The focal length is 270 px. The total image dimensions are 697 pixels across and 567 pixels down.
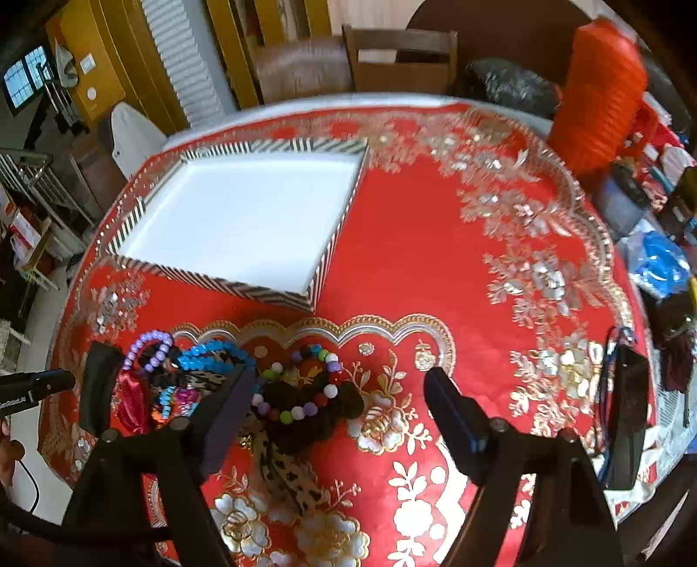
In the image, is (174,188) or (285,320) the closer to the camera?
(285,320)

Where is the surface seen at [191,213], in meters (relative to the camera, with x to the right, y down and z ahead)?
(-0.205, -0.120, 0.323)

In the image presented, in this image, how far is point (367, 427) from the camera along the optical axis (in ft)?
0.596

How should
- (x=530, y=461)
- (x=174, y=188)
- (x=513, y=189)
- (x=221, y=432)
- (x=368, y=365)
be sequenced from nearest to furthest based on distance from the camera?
1. (x=530, y=461)
2. (x=221, y=432)
3. (x=368, y=365)
4. (x=513, y=189)
5. (x=174, y=188)

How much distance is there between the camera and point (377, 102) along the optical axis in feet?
1.456

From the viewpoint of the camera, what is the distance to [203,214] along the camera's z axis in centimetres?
31.6

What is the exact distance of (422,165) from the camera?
318mm

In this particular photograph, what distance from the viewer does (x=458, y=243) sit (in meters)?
0.251

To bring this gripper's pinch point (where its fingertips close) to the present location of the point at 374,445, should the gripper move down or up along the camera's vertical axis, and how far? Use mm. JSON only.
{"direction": "down", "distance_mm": 72}

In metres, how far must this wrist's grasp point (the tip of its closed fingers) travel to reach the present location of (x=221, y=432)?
0.068

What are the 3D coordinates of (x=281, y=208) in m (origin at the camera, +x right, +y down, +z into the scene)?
(-0.065, -0.105, 0.298)

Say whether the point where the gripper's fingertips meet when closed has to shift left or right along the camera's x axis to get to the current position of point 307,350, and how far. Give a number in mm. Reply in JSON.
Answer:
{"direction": "left", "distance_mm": 24}

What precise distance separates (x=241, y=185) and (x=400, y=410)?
0.337 metres

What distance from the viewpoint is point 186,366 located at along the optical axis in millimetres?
196

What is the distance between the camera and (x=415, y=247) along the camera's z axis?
9.98 inches

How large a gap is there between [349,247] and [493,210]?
0.604ft

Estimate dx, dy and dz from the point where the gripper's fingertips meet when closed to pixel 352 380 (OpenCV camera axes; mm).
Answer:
(11, 27, 71)

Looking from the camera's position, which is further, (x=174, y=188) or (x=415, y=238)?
(x=174, y=188)

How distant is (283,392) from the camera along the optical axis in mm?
179

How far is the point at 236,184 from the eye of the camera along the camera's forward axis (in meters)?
0.337

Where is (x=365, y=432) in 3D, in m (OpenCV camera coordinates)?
(0.021, 0.100, 0.180)

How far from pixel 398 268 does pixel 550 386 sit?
18.5 cm

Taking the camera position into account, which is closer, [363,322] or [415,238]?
[363,322]

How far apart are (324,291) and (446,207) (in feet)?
0.566

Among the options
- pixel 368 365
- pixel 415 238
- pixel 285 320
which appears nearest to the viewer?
pixel 368 365

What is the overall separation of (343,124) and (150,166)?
449mm

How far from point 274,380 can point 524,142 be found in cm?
47.7
